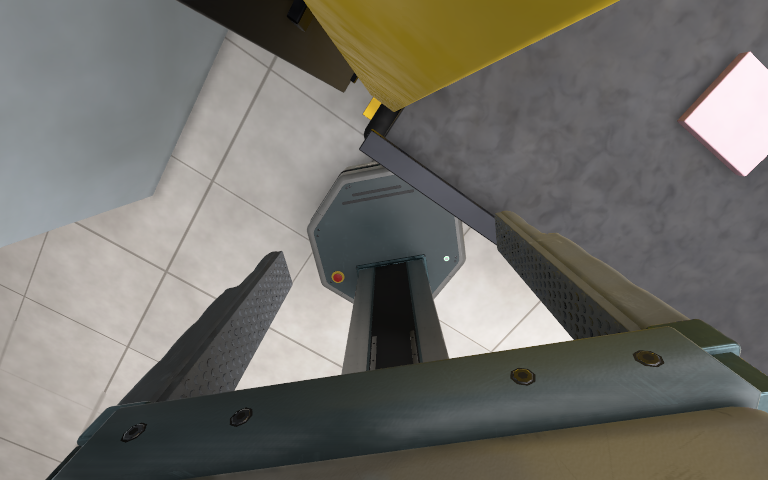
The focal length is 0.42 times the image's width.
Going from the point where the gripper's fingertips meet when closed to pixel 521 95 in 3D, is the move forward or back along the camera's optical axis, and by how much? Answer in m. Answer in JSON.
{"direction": "forward", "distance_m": 0.243}

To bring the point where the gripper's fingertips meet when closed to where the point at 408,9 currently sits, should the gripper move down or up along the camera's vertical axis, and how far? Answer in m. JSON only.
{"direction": "up", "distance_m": 0.058}

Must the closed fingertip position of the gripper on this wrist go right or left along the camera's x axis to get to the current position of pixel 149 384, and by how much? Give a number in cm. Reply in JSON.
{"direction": "left", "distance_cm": 7.6}

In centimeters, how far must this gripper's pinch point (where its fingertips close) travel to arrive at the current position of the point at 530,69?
37.5

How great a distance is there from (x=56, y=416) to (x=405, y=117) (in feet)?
8.31

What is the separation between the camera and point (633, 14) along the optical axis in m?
0.42

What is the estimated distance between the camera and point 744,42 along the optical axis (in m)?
0.43

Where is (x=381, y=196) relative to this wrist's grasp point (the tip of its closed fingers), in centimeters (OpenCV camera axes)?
(-1.2, -15.3, 94.0)

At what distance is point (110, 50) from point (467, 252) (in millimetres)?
1333

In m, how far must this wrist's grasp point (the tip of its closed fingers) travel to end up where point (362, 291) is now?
0.87

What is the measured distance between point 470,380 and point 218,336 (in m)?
0.10

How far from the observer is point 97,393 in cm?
178.3

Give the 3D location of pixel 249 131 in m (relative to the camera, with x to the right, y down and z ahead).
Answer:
(-0.527, -0.425, 1.328)

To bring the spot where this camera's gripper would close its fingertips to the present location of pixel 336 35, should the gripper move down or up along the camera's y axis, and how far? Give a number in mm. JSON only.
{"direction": "up", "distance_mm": 133}

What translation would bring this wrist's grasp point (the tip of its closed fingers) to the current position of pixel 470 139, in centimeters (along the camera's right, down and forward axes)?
(11.6, -14.6, 26.2)

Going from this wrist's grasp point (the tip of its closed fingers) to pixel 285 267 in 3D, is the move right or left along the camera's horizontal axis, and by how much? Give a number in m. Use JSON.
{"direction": "left", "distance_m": 0.064}

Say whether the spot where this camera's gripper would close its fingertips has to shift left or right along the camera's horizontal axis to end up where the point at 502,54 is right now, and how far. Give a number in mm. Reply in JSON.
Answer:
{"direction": "right", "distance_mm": 19}

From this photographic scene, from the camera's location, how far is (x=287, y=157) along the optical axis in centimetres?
136.1

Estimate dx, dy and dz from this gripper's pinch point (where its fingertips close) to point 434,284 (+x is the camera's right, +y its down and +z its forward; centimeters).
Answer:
(18.4, 15.9, 105.4)

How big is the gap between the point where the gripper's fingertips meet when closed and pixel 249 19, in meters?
0.17
